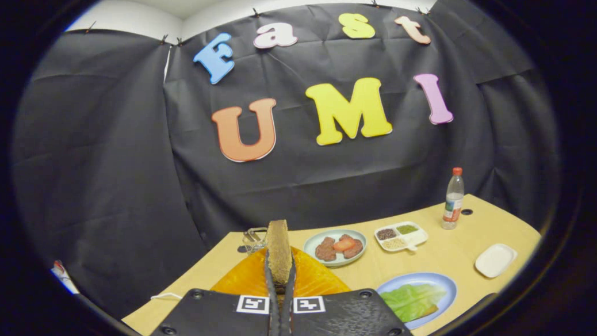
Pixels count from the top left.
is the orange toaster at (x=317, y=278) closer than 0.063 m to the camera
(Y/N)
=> N
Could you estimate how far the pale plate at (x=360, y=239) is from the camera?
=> approx. 0.545 m
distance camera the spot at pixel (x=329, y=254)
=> approx. 0.498 m
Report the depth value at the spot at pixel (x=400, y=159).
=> approx. 0.772 m
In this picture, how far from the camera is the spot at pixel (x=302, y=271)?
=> approx. 0.098 m
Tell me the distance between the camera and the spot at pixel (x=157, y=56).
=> approx. 0.619 m
